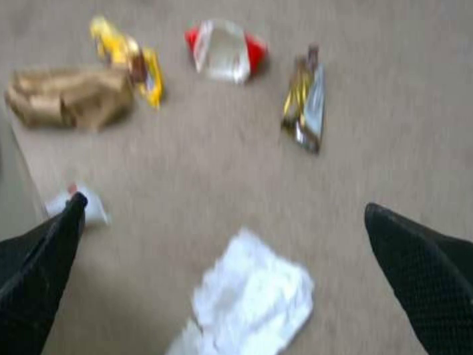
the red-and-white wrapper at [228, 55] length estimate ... 13 cm.
